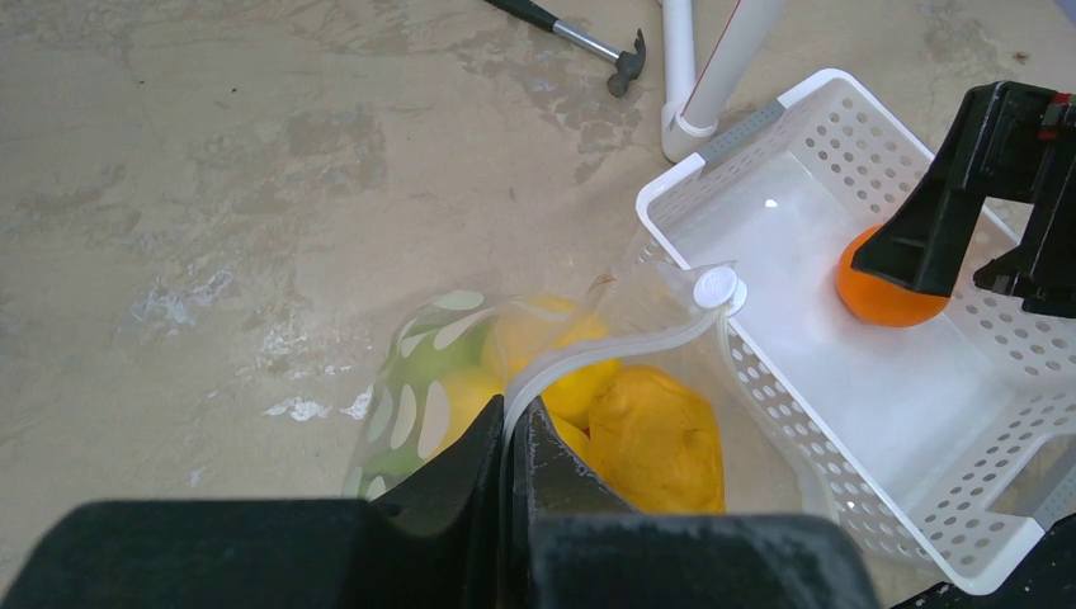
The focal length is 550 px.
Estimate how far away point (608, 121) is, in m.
0.461
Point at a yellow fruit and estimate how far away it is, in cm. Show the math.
Location: (655, 440)
Endpoints: (590, 439), (718, 439)
Span in the image = 718 − 590 = 128 px
True span ≈ 5.2 cm
Depth = focal length × true span / span in the image = 550 × 5.2 / 128 = 22.3 cm
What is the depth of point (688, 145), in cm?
41.9
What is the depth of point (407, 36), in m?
0.466
